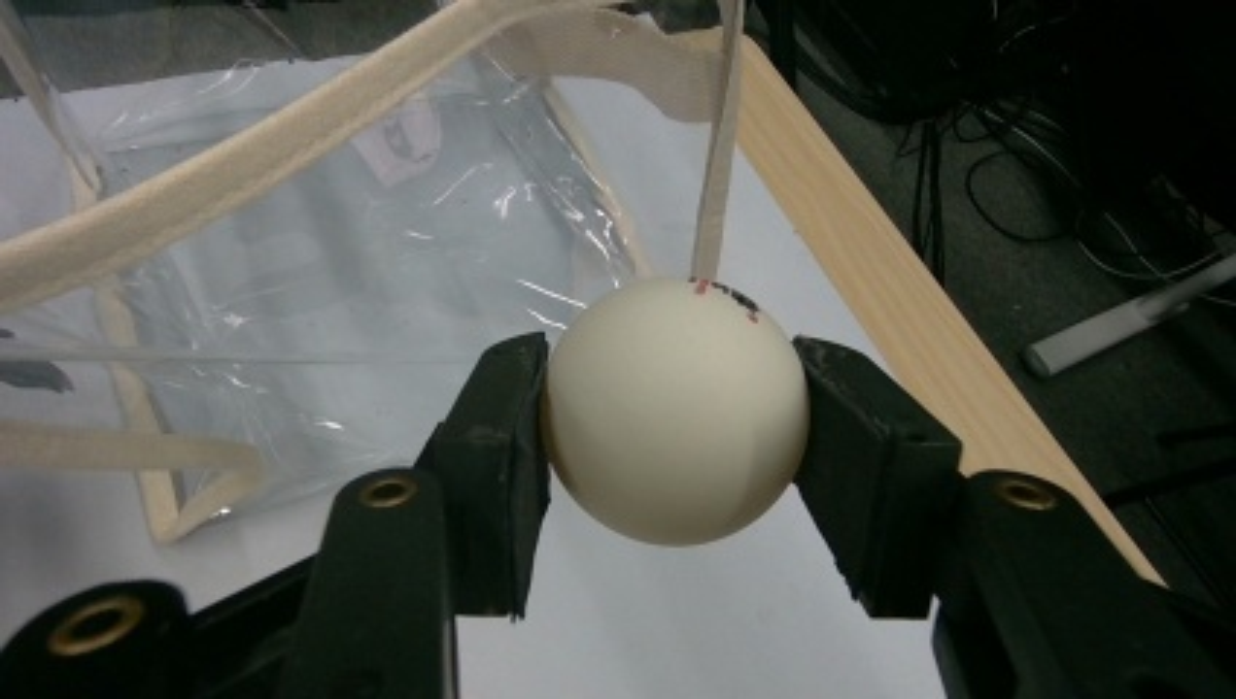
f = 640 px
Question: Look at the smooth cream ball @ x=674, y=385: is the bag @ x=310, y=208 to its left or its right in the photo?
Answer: left

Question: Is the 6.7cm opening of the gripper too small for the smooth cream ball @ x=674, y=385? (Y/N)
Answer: N.

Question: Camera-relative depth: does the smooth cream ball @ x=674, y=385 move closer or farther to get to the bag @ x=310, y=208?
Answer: farther

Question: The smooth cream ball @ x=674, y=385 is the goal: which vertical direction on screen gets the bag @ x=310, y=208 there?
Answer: down

